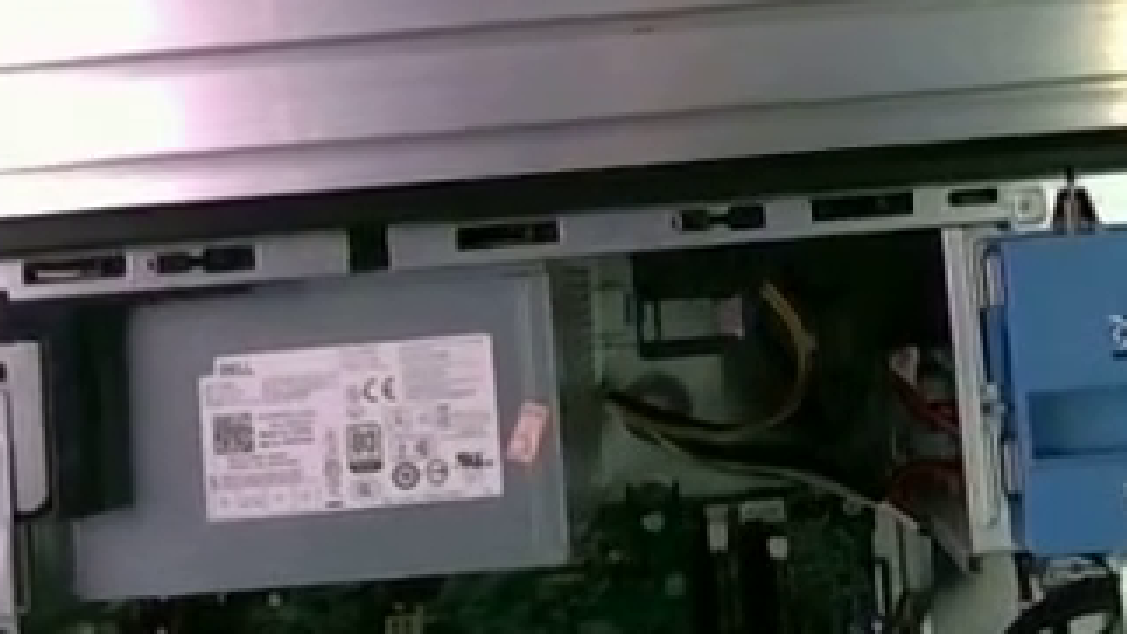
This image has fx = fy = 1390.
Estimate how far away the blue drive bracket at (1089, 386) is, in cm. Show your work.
True span ~ 8.2 cm
Endpoints: (1070, 236), (1111, 556)
Span in pixels = sqrt((1111 - 1070)**2 + (556 - 236)**2) = 323 px
Distance from the camera = focal length * true span / span in pixels = 1390 * 8.2 / 323 = 35.3 cm
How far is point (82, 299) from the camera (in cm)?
35.7
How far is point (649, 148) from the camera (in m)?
0.534
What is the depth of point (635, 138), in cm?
53.4
